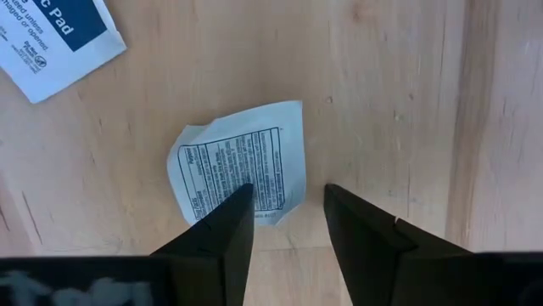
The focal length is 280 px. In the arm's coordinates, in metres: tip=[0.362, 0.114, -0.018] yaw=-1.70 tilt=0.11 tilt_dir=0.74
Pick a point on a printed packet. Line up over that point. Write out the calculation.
Printed packet: at (242, 173)
Where the gripper would land: (296, 198)
Gap right in the picture ≈ -0.020 m
Gap up in the picture ≈ 0.013 m
Picture right, in the arm's axes = (cos(yaw), sin(yaw)) = (cos(-1.70), sin(-1.70)) = (-0.129, -0.992)
Picture up, in the arm's axes = (-sin(yaw), cos(yaw)) = (0.992, -0.129)
Move = gap right × picture right + gap up × picture up = -0.020 × (-0.129, -0.992) + 0.013 × (0.992, -0.129) = (0.015, 0.018) m
Target = tip + move = (0.362, 0.114) + (0.015, 0.018) = (0.377, 0.132) m
Distance to move = √(0.015² + 0.018²) = 0.023 m
Already lined up (within 0.02 m)? 0.023 ≥ 0.02, so no
